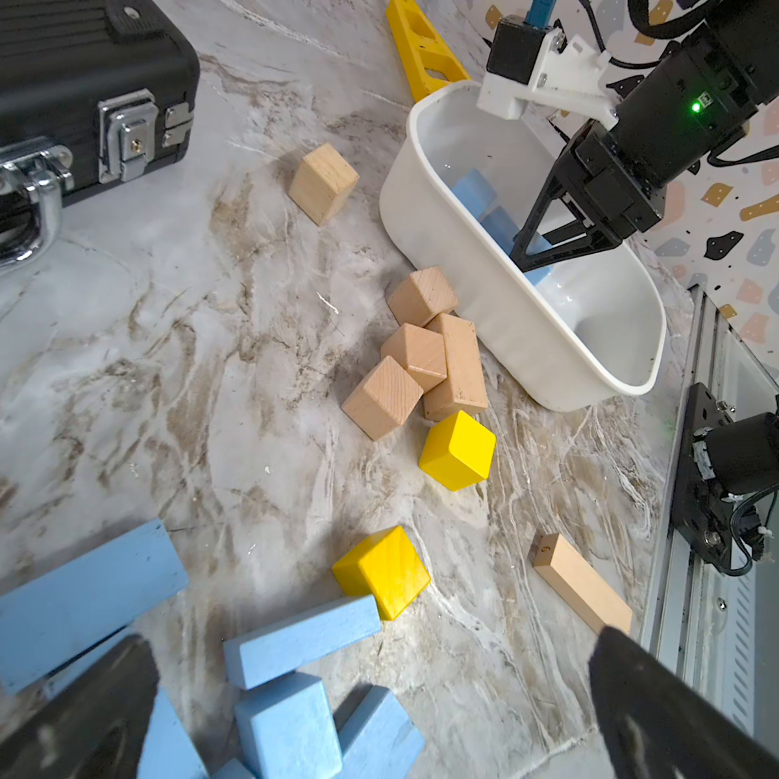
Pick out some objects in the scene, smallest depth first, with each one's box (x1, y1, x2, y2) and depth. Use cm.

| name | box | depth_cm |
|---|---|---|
| blue wooden block | [42, 625, 134, 700] | 14.4 |
| blue wooden block | [235, 673, 342, 779] | 16.0 |
| blue wooden block | [223, 595, 382, 689] | 16.3 |
| blue wooden block | [339, 686, 425, 779] | 18.7 |
| yellow cube | [332, 526, 431, 621] | 20.0 |
| natural wooden block | [342, 356, 423, 441] | 23.4 |
| yellow cube | [419, 411, 497, 491] | 24.6 |
| natural wooden block | [380, 323, 447, 391] | 26.0 |
| natural wooden block | [424, 314, 488, 421] | 26.7 |
| natural wooden block | [288, 143, 359, 226] | 27.6 |
| natural wooden block | [534, 534, 633, 634] | 27.6 |
| natural wooden block | [388, 266, 459, 327] | 28.2 |
| blue wooden block | [451, 169, 497, 221] | 35.2 |
| white plastic bin | [380, 81, 666, 412] | 40.9 |
| yellow plastic object | [386, 0, 469, 102] | 44.9 |

